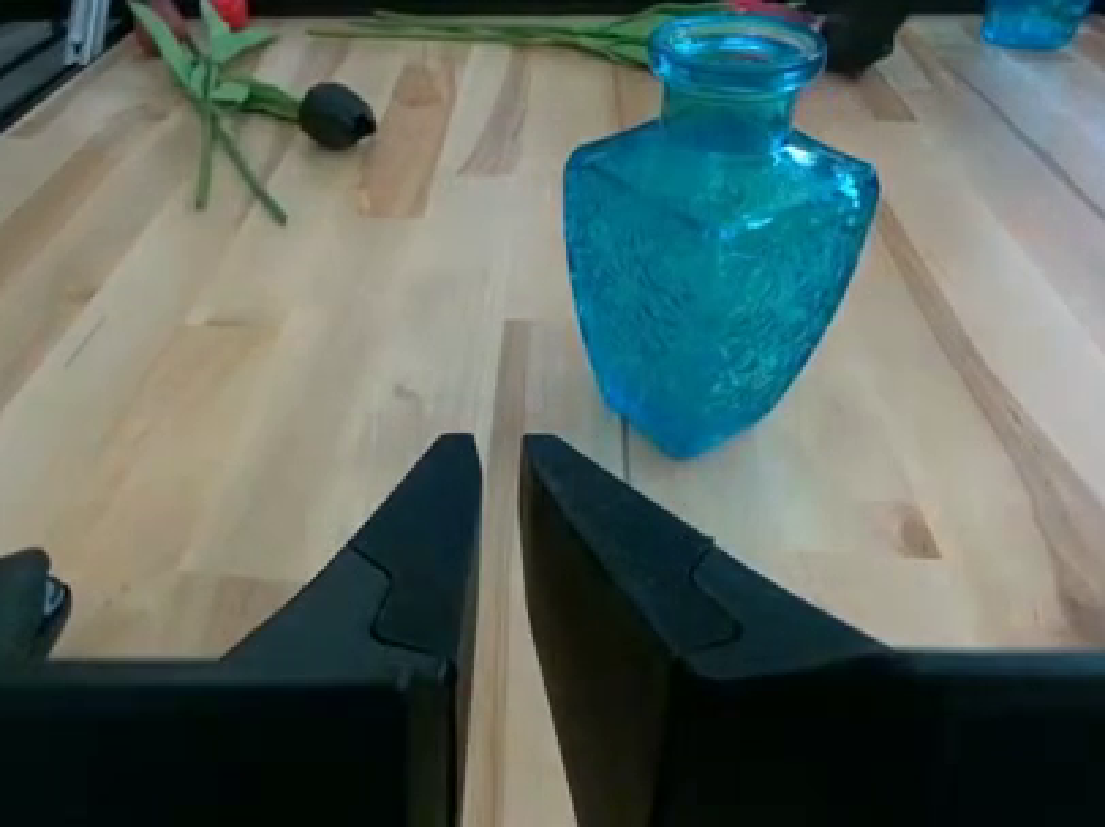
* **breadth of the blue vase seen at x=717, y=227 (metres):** 0.087
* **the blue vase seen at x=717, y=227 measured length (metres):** 0.126
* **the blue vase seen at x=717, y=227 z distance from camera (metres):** 0.226
